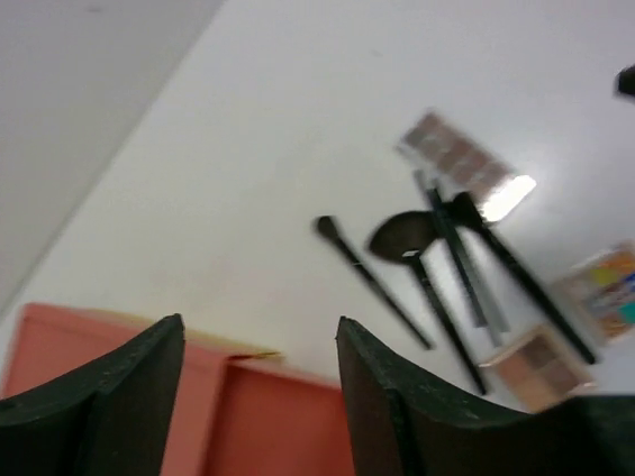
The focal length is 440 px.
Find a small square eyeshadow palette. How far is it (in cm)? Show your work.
Pixel: (538, 369)
Endpoints: (515, 395), (568, 349)
Span in the image = √((568 - 515)² + (395 - 349)²) = 70 px
Real span ≈ 6.1 cm
Depth = focal length × real span / span in the image = 440 × 6.1 / 70 = 38.3 cm
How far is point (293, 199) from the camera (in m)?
0.48
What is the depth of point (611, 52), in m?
0.41
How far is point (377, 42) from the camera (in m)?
0.48
